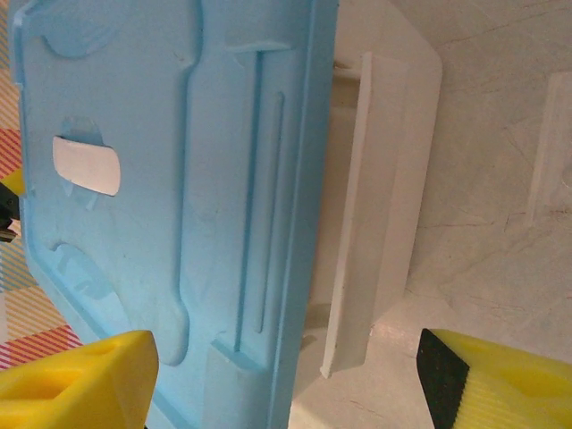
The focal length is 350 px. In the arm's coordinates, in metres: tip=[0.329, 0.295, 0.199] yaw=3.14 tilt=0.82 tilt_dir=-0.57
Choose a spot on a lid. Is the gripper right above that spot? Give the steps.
Lid: pixel (173, 115)
Where the gripper would land: (477, 256)
Error right in the image ~ -0.060 m
Error up in the image ~ 0.072 m
Image right, in the arm's axes = (cos(yaw), sin(yaw)) = (cos(3.14), sin(3.14)) = (-1.000, 0.002)
Image up, in the arm's axes = (-sin(yaw), cos(yaw)) = (-0.002, -1.000)
Move = error right * image right + error up * image up = -0.060 * (-1.000, 0.002) + 0.072 * (-0.002, -1.000) = (0.060, -0.072) m
Goal = tip + move = (0.329, 0.295) + (0.060, -0.072) = (0.389, 0.223) m
Length of the move = sqrt(0.060**2 + (-0.072)**2) = 0.094 m
Lined up (within 0.02 m)? 0.094 >= 0.02, so no
